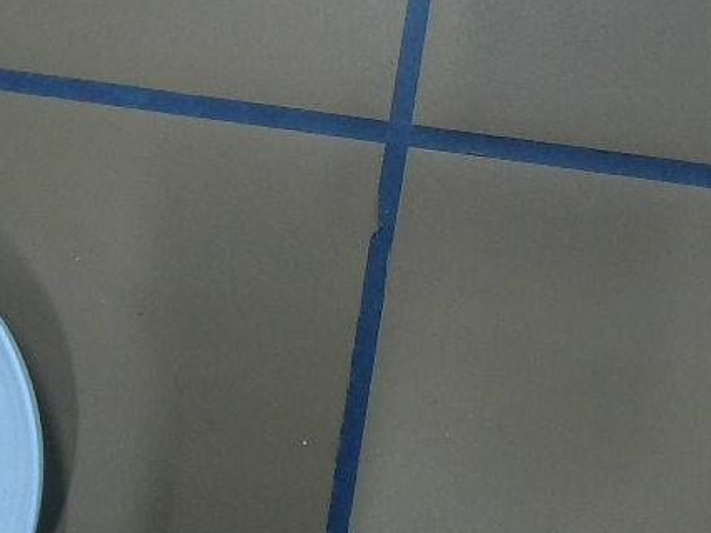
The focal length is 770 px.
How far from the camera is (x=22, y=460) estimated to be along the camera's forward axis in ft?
1.165

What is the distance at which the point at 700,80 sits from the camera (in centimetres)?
32.7

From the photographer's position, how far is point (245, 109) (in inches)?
13.81

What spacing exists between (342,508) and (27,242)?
0.188m

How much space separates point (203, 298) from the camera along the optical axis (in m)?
0.353

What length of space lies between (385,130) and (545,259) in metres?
0.091

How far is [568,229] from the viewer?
1.096 feet

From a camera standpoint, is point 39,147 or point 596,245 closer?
point 596,245

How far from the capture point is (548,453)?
1.101 ft

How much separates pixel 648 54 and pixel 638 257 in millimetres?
90

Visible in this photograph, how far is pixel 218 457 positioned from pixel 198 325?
0.195 ft

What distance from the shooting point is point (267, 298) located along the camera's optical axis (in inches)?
13.77

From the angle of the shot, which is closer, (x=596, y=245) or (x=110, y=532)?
(x=596, y=245)

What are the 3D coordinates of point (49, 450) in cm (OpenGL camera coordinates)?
(-13.9, -8.3, -36.2)

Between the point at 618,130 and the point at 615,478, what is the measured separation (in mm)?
152

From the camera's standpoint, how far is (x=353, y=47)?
34.5 cm

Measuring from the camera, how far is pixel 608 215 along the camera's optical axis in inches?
13.07

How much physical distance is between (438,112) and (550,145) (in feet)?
0.170

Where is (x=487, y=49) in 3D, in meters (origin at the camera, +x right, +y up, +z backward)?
(0.059, 0.097, -0.338)

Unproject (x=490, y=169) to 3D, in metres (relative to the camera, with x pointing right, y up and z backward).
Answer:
(0.060, 0.043, -0.338)
